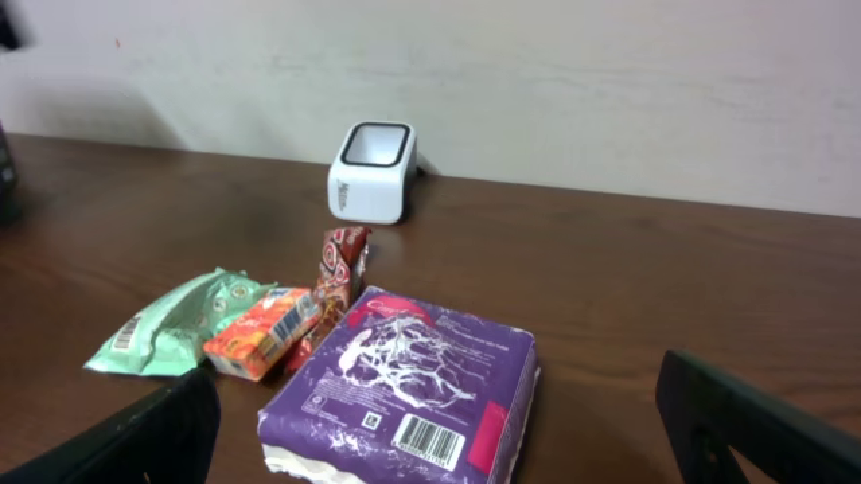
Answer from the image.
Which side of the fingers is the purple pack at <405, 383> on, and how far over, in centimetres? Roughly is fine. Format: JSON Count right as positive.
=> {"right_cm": -1}
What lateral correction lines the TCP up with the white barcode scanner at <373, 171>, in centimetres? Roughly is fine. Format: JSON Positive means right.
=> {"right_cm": -6}
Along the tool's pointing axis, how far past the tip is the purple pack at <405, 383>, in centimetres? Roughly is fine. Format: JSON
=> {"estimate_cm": 10}
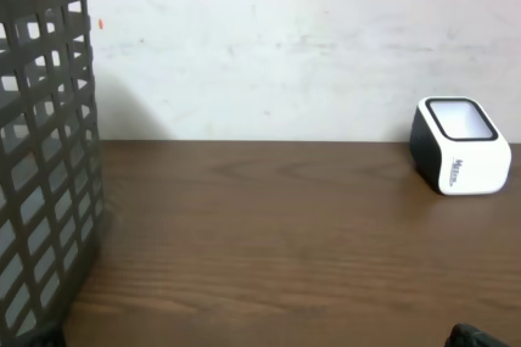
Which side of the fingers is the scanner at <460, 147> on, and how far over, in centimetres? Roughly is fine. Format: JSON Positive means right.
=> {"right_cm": 24}
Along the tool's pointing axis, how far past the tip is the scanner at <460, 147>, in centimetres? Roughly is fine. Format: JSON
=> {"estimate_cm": 36}
